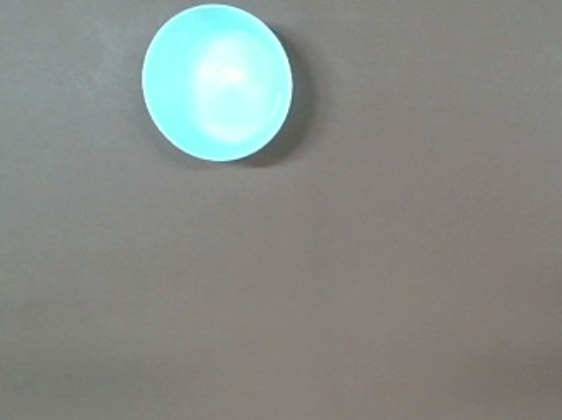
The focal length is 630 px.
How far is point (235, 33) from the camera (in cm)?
52.0
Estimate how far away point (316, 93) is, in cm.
53.9
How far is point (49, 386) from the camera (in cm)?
60.2
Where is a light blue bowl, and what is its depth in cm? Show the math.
Location: (215, 70)
Opposite edges: (217, 5), (217, 160)
Span in the image = 160 - 5 = 155 px
Actual span ≈ 12.1 cm
Distance from the camera = focal length × actual span / span in the image = 630 × 12.1 / 155 = 49.2 cm
